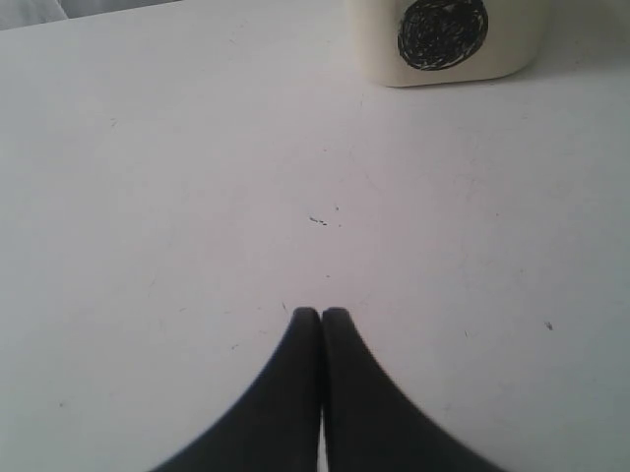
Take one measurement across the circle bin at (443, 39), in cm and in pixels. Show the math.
Actual size ~ 14.0 cm
Edges: (355, 43), (539, 43)
Apparent size = 539 - 355 = 184 px
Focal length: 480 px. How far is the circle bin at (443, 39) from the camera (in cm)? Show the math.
Depth = focal length * actual size / apparent size = 480 * 14.0 / 184 = 36.5 cm
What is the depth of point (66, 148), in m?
0.433
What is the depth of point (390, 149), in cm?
35.9
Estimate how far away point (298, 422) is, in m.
0.070
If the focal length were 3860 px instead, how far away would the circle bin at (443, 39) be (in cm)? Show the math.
Depth = focal length * actual size / apparent size = 3860 * 14.0 / 184 = 293.7 cm
